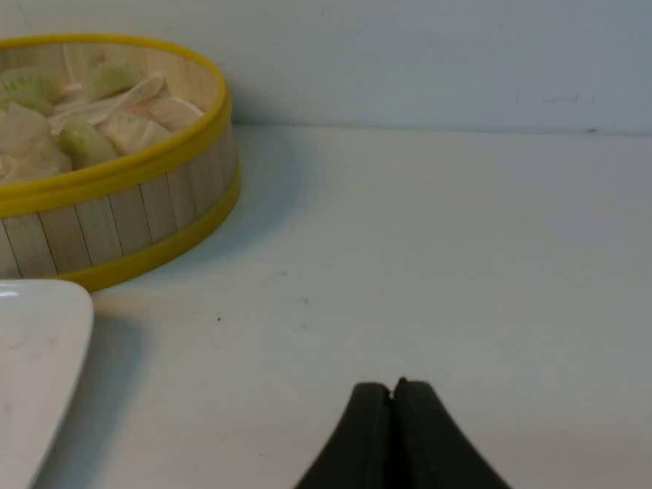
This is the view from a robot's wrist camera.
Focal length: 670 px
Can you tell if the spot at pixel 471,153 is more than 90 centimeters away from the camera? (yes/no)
No.
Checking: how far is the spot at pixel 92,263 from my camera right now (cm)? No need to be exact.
40
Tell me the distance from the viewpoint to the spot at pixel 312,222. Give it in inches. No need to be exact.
18
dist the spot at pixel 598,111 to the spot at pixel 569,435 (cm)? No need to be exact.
36
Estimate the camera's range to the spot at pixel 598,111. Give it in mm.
567
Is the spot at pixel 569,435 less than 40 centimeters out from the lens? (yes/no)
Yes.
